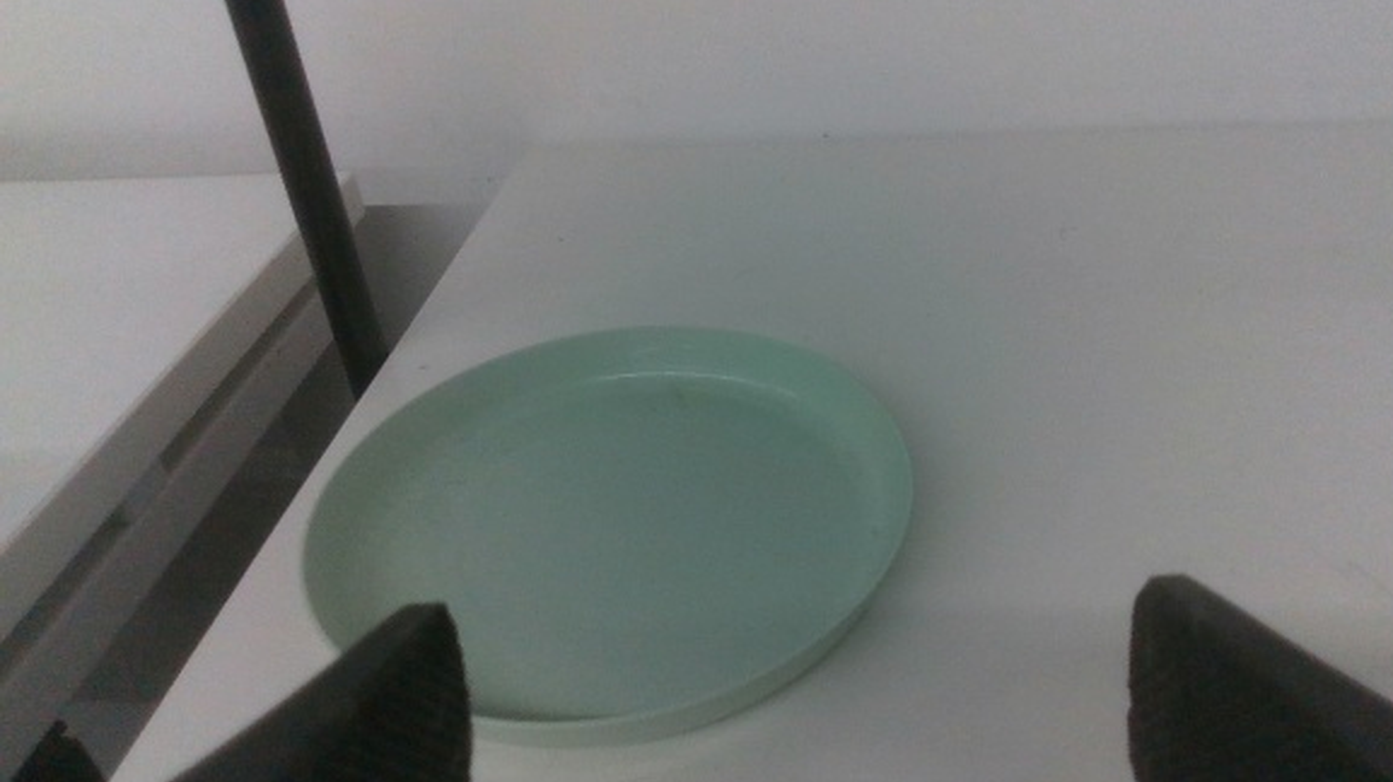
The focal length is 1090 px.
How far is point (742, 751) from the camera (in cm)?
27.6
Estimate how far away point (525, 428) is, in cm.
40.4
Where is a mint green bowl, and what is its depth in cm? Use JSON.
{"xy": [636, 493], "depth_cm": 36.7}
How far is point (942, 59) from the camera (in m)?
0.59
